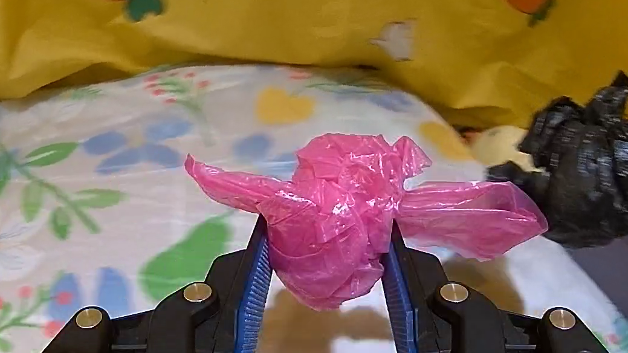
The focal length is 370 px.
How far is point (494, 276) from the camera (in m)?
0.256
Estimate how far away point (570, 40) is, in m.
0.526
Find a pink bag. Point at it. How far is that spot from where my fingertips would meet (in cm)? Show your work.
Where the fingertips would meet: pixel (324, 230), depth ≈ 13.1 cm
Pink bag: pixel (329, 219), depth ≈ 9.4 cm
Forward = object depth − fingertip depth = 9.4 − 13.1 = -3.7 cm
Right of the fingertips ≈ 0.1 cm
Down from the fingertips ≈ -1.3 cm
Straight-line distance = √(forward² + right² + down²) = √((-3.7)² + 0.1² + (-1.3)²) = 3.9 cm
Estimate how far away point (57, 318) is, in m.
0.161
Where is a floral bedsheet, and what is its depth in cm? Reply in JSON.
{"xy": [63, 203], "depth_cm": 23.7}
